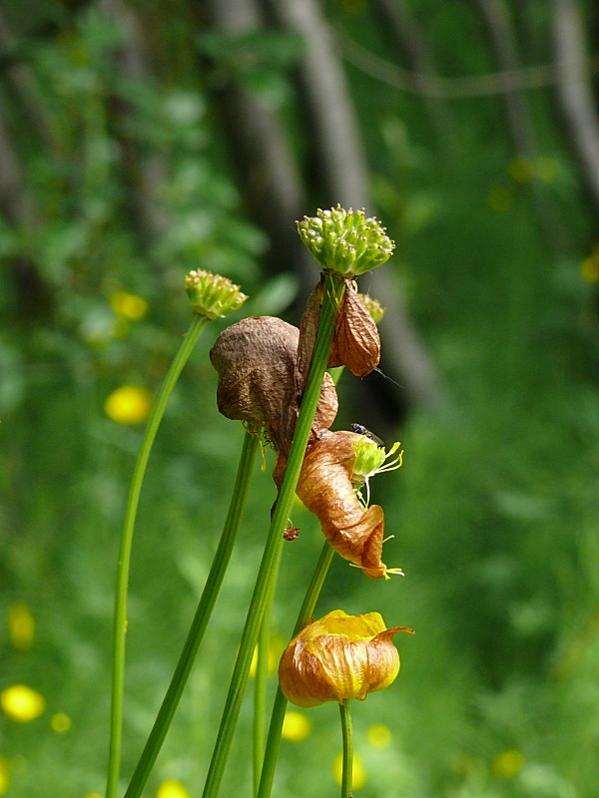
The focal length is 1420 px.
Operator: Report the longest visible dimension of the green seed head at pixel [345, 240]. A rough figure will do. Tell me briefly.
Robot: Best guess, 2 cm.
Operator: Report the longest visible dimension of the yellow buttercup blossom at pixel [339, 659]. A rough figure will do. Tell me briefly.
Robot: Best guess, 3 cm.
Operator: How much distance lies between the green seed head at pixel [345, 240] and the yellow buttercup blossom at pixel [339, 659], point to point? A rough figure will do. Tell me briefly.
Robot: About 8 cm, straight-line.
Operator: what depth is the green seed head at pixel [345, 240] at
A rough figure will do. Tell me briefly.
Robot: It's about 26 cm away.
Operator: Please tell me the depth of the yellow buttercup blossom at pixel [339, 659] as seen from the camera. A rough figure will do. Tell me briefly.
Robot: 28 cm from the camera.
